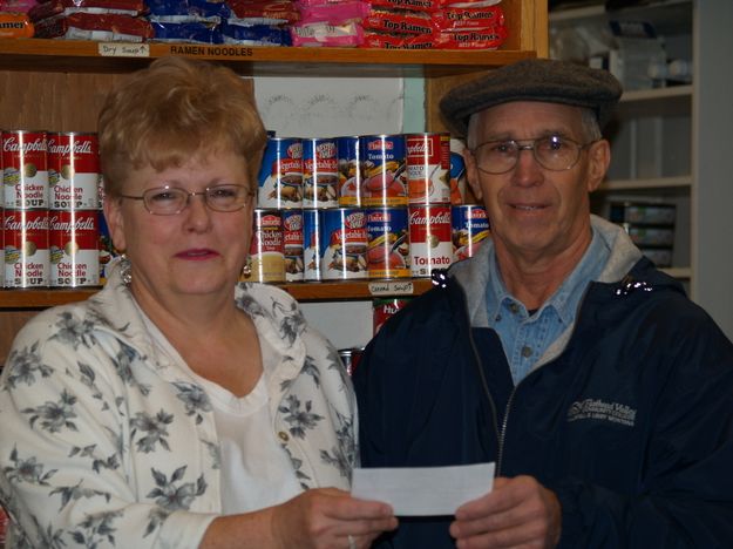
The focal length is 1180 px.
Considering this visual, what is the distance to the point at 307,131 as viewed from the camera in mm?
3381

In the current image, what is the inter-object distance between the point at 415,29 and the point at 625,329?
1.15m

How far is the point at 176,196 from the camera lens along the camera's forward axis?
2150 mm

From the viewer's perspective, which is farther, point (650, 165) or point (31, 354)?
point (650, 165)

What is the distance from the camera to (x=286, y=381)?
2.27 metres

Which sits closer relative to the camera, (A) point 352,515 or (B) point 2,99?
(A) point 352,515

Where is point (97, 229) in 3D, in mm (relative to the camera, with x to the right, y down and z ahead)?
(-648, -109, 2852)

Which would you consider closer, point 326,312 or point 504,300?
point 504,300

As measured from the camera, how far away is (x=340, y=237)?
2.98 m

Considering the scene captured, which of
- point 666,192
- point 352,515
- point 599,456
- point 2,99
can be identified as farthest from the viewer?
point 666,192

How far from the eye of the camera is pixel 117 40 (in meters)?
2.78

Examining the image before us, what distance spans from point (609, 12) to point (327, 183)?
3181 mm

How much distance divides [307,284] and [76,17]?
839 millimetres

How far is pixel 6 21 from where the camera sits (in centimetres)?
273

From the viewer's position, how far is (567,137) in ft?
7.89

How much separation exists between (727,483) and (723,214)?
10.9 feet

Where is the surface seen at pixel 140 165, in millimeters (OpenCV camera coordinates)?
(-410, -196, 2139)

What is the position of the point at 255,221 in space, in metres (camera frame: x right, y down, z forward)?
(-0.27, -0.13, 2.90)

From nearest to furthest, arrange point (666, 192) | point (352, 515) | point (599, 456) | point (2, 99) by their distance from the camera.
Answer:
1. point (352, 515)
2. point (599, 456)
3. point (2, 99)
4. point (666, 192)

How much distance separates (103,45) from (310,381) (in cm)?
96

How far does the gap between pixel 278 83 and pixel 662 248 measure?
9.80 ft

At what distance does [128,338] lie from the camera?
6.91 ft

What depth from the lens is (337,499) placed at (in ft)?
6.23
